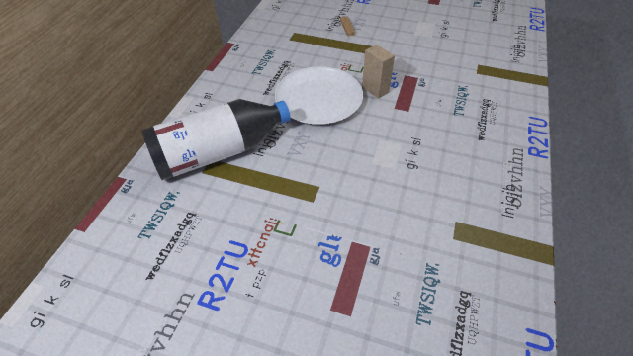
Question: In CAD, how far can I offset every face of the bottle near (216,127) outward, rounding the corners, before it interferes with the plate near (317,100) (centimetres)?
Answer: 1

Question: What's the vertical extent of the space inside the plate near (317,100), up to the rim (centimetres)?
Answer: 1

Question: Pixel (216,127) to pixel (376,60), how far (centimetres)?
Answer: 25

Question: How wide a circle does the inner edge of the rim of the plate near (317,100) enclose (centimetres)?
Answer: 13

